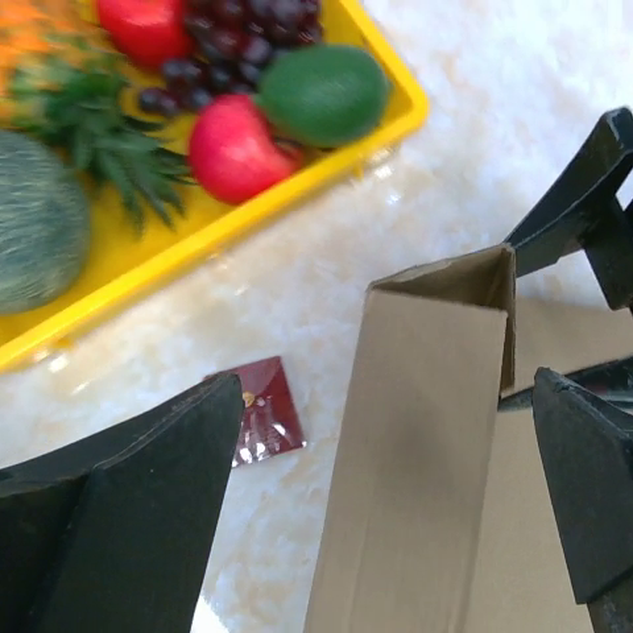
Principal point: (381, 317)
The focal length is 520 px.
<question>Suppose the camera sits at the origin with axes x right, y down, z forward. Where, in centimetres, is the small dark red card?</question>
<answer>(-8.0, 8.3, 37.5)</answer>
